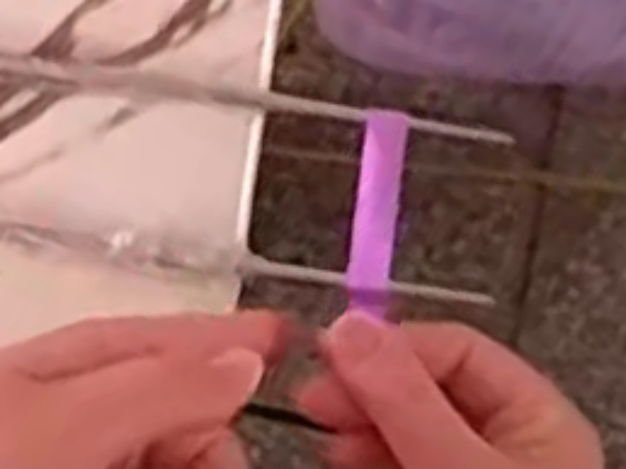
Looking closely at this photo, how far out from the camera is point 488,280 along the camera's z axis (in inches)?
44.48

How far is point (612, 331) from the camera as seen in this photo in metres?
1.128

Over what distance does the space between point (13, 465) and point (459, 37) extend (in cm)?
56.2

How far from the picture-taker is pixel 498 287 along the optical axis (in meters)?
1.129

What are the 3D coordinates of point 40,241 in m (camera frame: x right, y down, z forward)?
(-0.074, 0.002, 0.369)

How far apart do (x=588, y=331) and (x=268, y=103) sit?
2.560ft

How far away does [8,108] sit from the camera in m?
0.385

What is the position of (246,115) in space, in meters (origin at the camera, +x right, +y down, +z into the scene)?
(-0.019, -0.034, 0.392)

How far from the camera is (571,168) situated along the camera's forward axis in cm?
117.6

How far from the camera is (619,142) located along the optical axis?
3.884 feet

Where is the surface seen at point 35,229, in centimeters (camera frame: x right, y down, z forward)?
(-7.5, -0.1, 36.9)

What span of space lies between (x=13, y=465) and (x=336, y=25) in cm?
54.4

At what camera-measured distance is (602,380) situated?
3.647ft

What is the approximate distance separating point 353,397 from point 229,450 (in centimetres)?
4.4

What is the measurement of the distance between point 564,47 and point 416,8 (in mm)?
86

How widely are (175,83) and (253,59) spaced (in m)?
0.024

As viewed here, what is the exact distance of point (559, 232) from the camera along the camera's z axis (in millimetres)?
1159

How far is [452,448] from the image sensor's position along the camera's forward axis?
35.4cm
